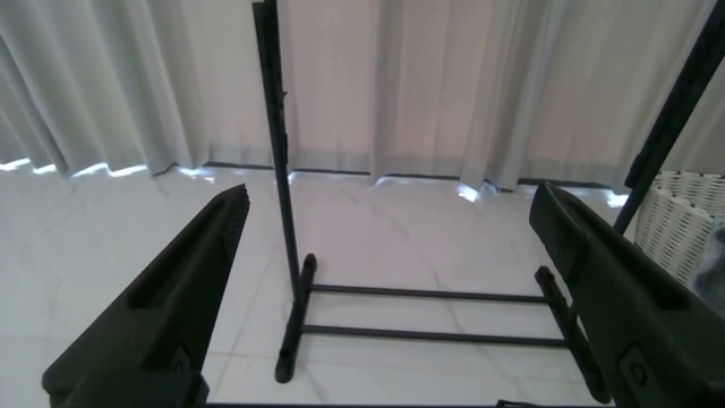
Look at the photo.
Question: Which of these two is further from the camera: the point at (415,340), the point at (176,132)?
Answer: The point at (176,132).

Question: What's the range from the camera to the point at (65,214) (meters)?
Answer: 1.33 m.

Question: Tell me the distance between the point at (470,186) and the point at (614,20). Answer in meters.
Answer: 0.74 m.

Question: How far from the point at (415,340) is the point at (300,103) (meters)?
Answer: 1.00 m.

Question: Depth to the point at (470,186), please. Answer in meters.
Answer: 1.52 m.

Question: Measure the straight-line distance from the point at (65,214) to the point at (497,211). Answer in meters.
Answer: 1.62 m.

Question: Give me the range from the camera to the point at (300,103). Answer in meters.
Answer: 1.47 m.

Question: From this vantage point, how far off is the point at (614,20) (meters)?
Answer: 1.23 m.

